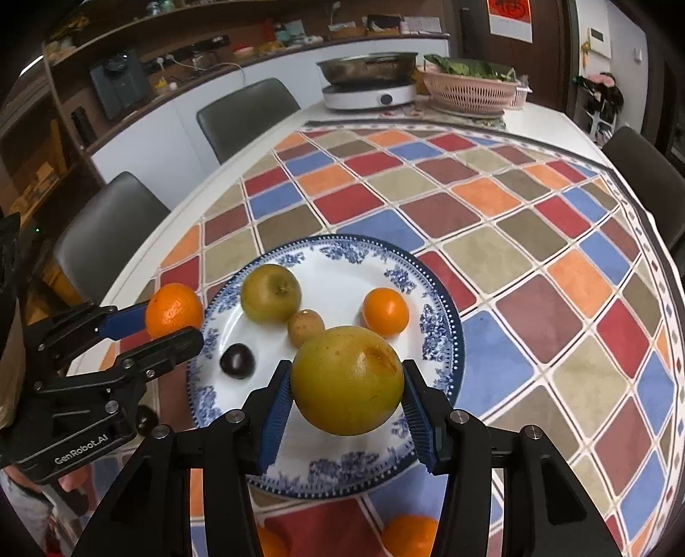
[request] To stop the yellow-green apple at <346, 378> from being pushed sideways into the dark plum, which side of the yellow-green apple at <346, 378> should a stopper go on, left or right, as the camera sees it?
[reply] Left.
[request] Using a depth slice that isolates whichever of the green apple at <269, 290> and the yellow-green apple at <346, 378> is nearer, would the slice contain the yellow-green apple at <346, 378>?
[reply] Yes.
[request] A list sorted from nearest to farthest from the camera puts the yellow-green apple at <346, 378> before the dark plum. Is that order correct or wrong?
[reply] Correct.
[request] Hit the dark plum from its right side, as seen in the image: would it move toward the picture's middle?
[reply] No.
